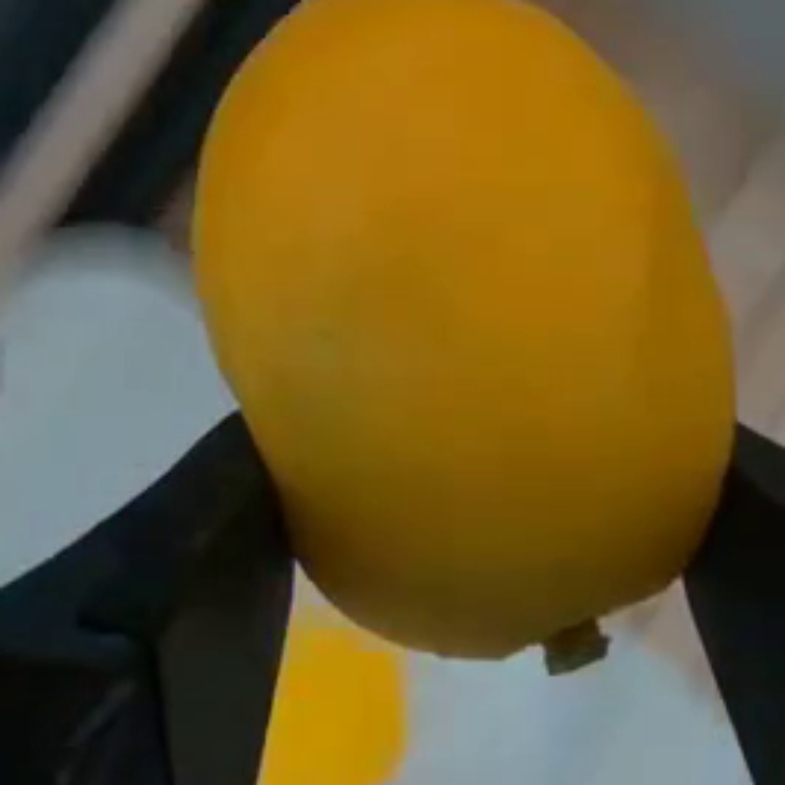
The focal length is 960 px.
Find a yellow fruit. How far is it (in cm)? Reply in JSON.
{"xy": [461, 299], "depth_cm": 8.3}
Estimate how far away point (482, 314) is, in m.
0.083
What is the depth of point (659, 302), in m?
0.087
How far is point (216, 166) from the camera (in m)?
0.094
